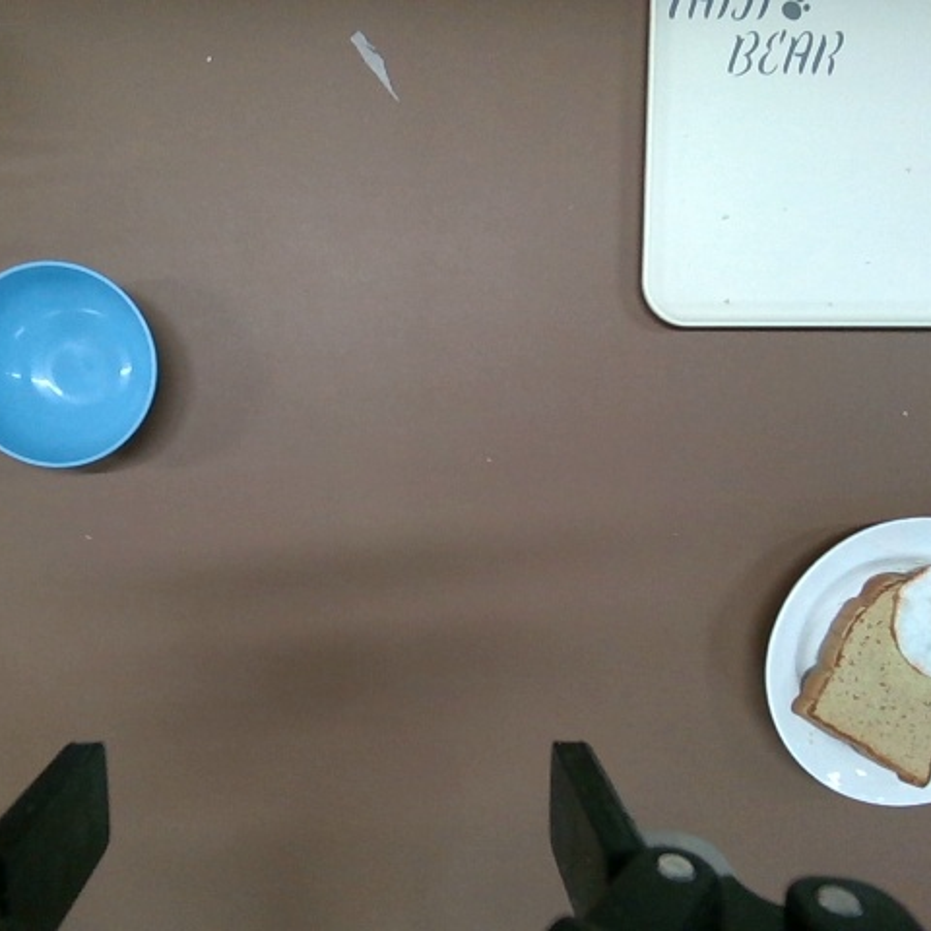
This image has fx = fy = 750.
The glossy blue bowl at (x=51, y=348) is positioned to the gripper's left.
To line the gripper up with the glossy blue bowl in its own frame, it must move 11.8 centimetres up.
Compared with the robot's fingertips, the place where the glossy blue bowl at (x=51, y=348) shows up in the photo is higher.
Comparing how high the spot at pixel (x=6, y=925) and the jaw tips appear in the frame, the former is lower.
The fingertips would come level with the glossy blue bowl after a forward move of 37.2 centimetres.
